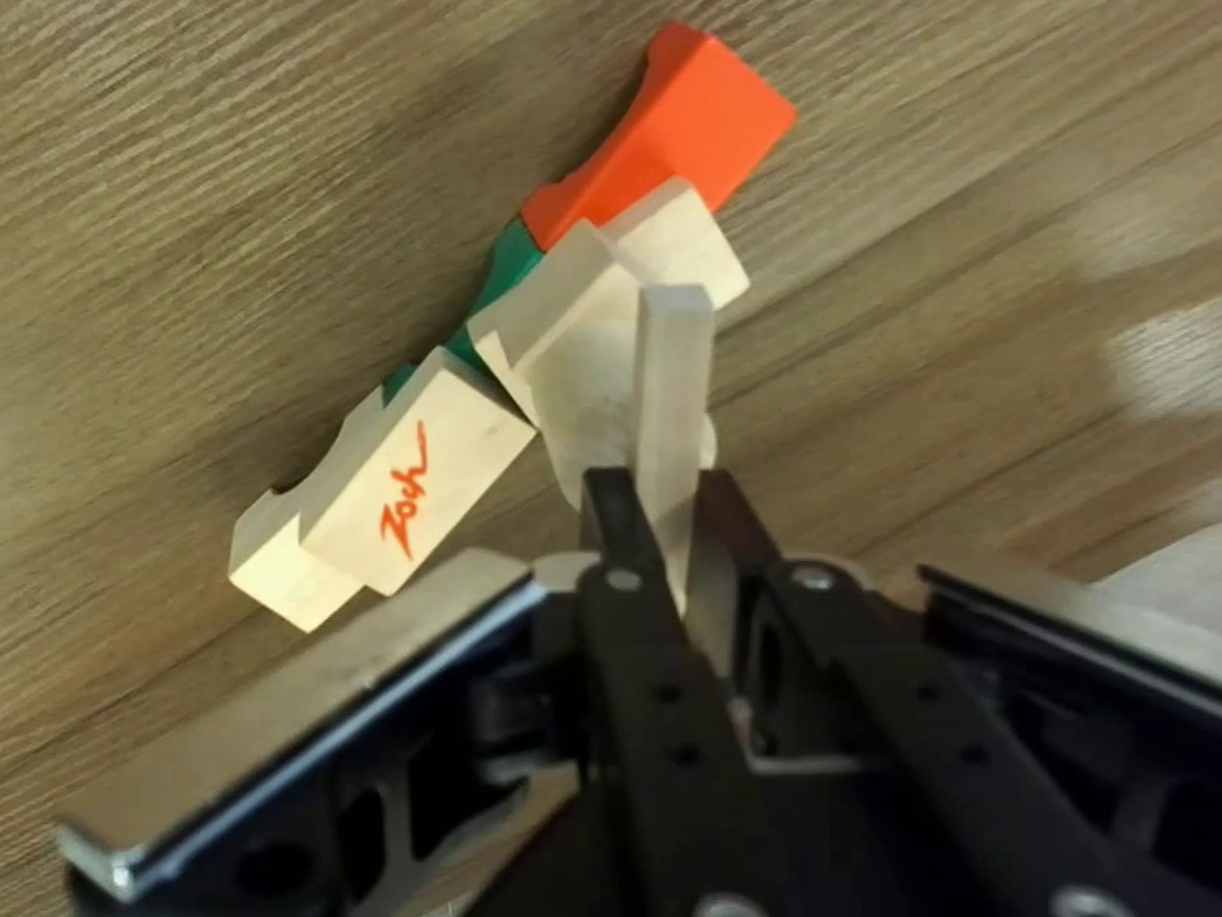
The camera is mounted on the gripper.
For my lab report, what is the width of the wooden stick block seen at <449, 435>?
Maybe 32 mm.
